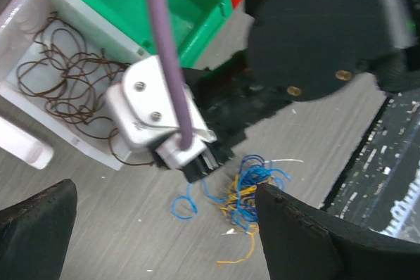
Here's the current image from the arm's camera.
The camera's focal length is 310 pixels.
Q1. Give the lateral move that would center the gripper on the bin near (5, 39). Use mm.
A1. Close to 160 mm to the left.

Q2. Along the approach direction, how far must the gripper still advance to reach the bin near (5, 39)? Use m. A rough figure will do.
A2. Close to 0.19 m.

